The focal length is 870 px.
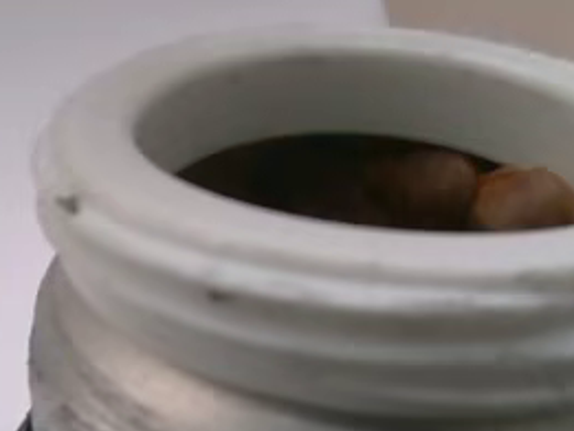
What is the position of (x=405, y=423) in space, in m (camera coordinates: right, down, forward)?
(0.007, 0.013, 0.052)

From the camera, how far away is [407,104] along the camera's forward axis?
70 mm

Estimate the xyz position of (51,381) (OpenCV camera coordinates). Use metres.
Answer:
(-0.016, 0.011, 0.057)

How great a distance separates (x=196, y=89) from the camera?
65mm

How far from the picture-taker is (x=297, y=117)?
7.0 centimetres

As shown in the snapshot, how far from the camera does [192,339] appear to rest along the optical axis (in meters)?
0.051

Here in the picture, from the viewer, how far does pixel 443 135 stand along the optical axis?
0.071 meters

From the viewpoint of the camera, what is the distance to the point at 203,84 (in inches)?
2.56

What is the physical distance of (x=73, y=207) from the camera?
53 millimetres

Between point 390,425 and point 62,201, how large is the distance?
24 mm

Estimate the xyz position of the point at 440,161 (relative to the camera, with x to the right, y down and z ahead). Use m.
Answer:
(0.012, -0.004, 0.071)

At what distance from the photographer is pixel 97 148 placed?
5.7 centimetres

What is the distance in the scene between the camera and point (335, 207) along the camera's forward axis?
0.073m
